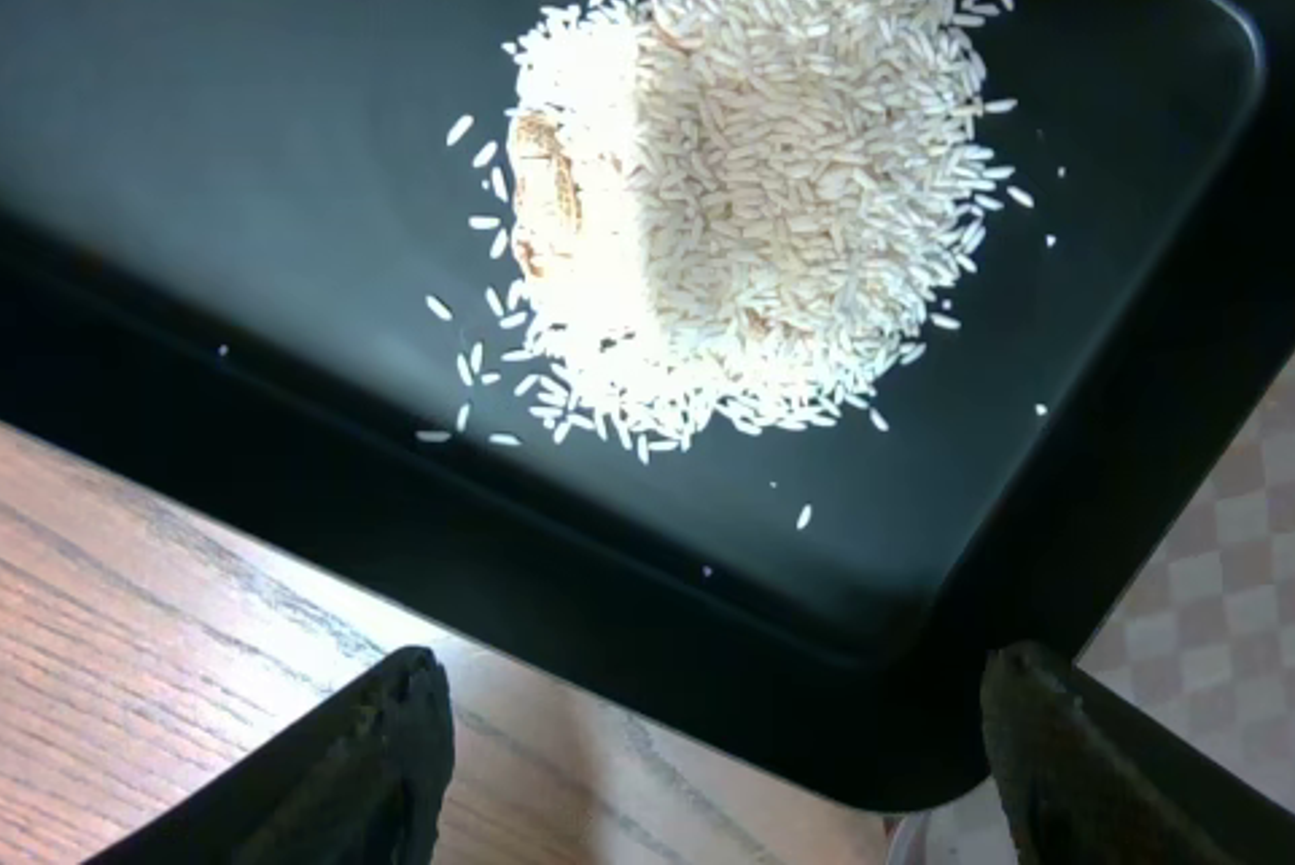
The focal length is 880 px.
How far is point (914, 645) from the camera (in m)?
0.207
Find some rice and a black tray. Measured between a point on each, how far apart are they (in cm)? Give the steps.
Rice: pixel (755, 92), depth ~ 17.3 cm
Black tray: pixel (162, 95), depth ~ 17.2 cm
Difference across the image ~ 11.8 cm
Depth difference = 17.3 - 17.2 = 0.1 cm
Total distance = sqrt(difference across the image**2 + depth difference**2) = sqrt(11.8**2 + 0.1**2) = 11.8 cm
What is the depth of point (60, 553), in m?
0.196
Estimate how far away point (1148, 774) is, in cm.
6.5
